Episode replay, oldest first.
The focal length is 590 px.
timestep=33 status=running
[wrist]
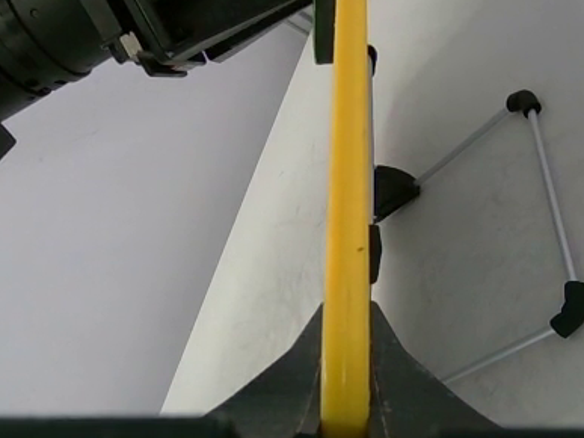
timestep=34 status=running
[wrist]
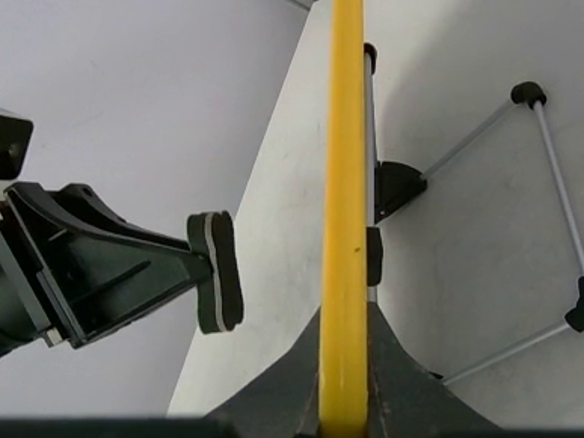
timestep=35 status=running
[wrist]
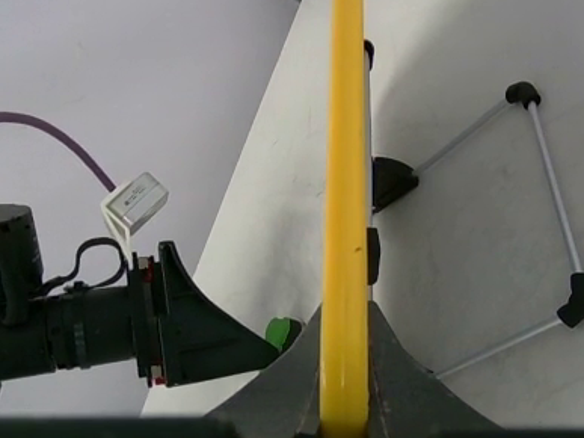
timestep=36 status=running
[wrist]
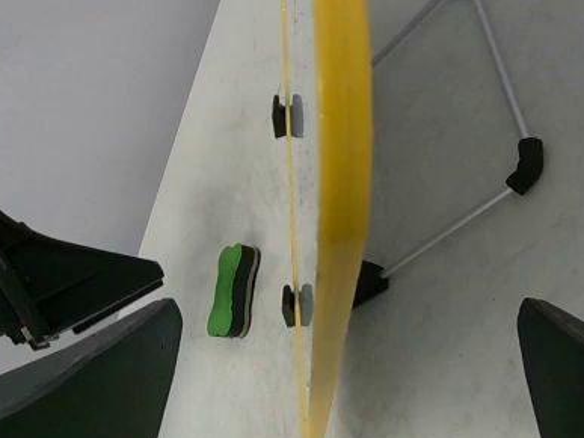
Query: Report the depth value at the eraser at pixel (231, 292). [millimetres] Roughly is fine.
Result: The camera is separated from the eraser at pixel (231, 292) by 451 millimeters.
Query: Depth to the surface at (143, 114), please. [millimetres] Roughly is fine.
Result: The z-distance from the camera to the surface at (143, 114) is 781 millimeters.
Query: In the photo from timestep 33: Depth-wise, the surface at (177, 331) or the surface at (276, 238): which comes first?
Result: In the comparison between the surface at (177, 331) and the surface at (276, 238), the closer to the camera is the surface at (276, 238).
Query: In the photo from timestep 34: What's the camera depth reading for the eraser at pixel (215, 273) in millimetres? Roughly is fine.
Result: The depth of the eraser at pixel (215, 273) is 346 millimeters.
